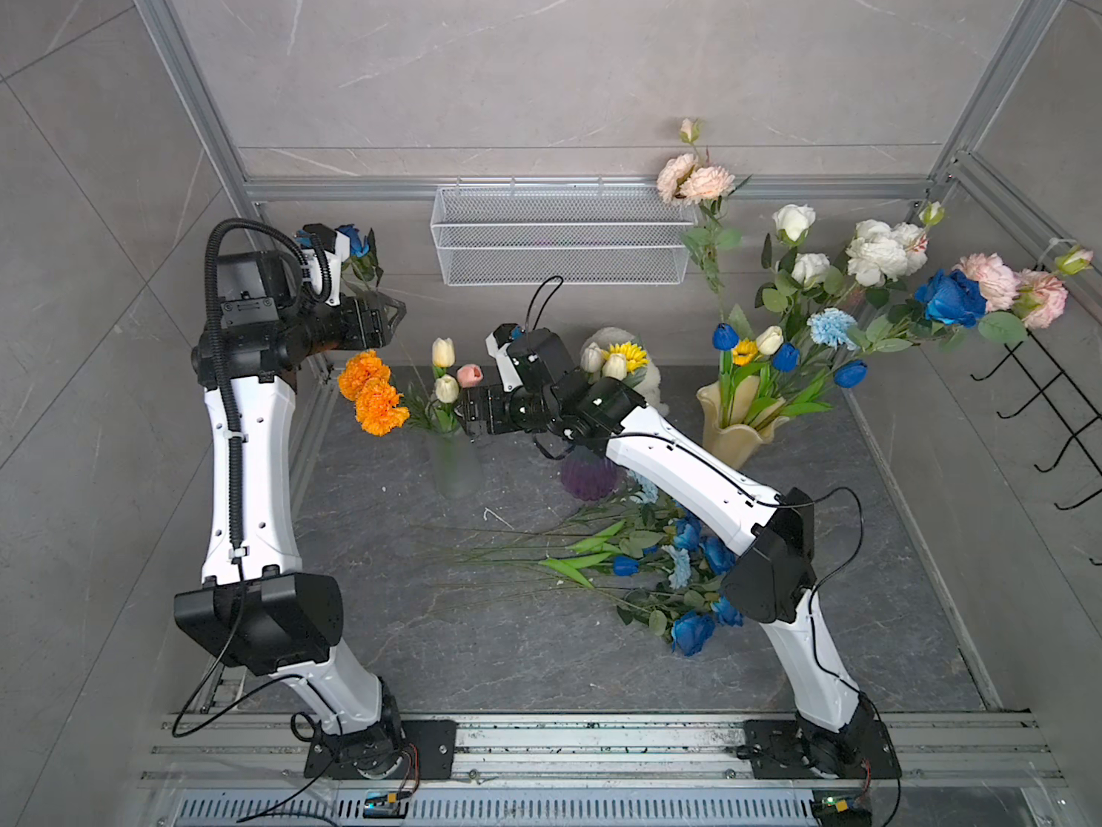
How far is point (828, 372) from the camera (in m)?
0.78
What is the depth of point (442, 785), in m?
0.73
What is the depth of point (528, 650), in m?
0.84
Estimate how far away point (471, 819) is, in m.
0.71
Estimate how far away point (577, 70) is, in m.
0.81
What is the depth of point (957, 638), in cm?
90.0
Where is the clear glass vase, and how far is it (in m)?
(459, 466), 1.044 m
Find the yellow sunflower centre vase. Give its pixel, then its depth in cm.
(636, 356), 85.7 cm
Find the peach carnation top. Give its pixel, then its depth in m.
(679, 180), 0.823 m
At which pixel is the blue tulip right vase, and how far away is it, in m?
(852, 374), 0.755 m
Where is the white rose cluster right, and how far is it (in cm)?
(879, 251), 73.0 cm
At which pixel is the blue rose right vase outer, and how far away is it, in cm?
(948, 297), 61.0 cm
